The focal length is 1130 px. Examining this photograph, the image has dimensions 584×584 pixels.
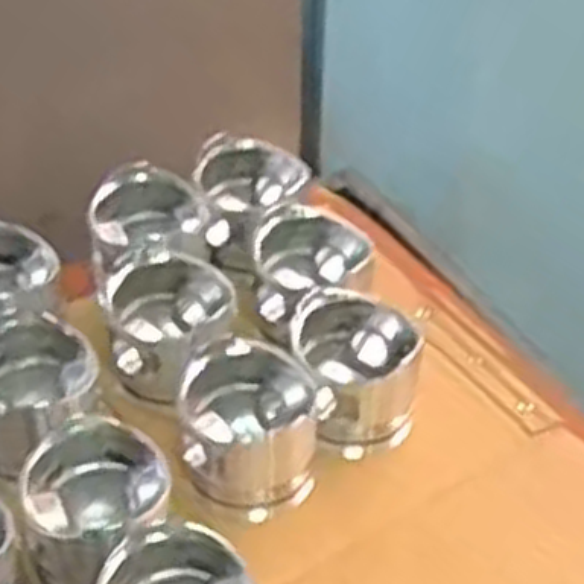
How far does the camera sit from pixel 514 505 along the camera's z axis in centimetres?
76.8

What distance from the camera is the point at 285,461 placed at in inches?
28.75

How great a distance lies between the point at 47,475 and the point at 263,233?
24.6 cm

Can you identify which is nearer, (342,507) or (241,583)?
(241,583)

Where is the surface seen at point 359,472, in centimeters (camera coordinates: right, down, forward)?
(4.7, 12.7, 78.7)

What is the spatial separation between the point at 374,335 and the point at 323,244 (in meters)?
0.100

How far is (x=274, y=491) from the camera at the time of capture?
29.15 inches

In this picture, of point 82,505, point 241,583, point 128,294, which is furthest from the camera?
point 128,294

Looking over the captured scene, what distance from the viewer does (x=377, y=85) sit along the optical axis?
1.828m

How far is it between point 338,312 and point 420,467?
0.408 feet

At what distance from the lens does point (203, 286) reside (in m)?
0.824

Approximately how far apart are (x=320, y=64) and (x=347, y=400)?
1.217m

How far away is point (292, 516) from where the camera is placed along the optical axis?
761 mm

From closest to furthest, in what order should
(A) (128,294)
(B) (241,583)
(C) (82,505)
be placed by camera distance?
(B) (241,583), (C) (82,505), (A) (128,294)

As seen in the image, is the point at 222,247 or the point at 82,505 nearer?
the point at 82,505

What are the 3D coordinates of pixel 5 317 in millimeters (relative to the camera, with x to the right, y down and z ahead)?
(-188, 17, 756)

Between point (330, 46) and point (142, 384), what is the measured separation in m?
1.179

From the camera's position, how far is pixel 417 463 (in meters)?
0.790

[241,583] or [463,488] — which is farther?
[463,488]

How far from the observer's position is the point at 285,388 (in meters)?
0.750

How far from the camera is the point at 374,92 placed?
6.026 ft

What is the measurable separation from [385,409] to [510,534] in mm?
120

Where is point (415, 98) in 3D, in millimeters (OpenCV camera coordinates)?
(195, -302, 1789)
